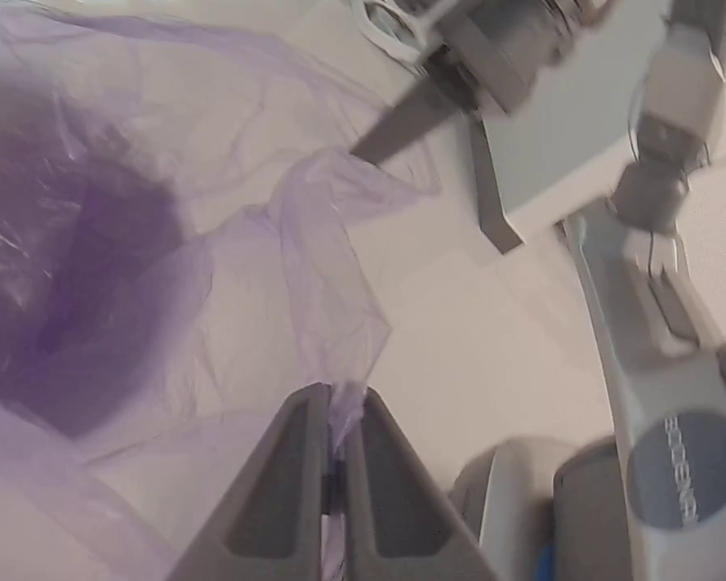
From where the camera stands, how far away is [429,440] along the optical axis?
2.353 feet

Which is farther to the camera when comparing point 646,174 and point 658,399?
point 646,174

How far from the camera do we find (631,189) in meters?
0.42

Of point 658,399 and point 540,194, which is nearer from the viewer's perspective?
point 658,399

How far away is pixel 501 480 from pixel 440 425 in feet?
1.14

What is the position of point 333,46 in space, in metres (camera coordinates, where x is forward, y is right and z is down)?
(1.200, -0.086, -0.773)

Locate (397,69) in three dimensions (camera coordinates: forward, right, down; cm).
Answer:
(161.0, 15.9, -91.2)

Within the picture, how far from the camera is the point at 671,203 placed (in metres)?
0.40

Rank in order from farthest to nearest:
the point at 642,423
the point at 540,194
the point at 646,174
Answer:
the point at 540,194, the point at 646,174, the point at 642,423

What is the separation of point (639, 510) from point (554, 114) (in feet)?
4.95

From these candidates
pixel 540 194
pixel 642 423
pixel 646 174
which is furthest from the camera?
pixel 540 194

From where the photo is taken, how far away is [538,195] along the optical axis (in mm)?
1261

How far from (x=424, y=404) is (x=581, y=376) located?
2.905 feet

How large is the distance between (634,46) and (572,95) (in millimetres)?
289

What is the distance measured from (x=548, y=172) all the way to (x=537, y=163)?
0.296 ft

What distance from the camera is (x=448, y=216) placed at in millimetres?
1215

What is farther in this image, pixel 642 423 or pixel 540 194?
pixel 540 194

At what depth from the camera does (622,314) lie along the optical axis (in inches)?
13.98

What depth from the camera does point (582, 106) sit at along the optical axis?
4.210ft

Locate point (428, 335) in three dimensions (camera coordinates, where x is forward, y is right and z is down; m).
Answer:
(0.854, 0.128, 0.090)

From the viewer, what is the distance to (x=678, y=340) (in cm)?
31.1

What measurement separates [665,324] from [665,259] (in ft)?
0.37

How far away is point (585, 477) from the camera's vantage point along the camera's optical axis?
1.077 ft
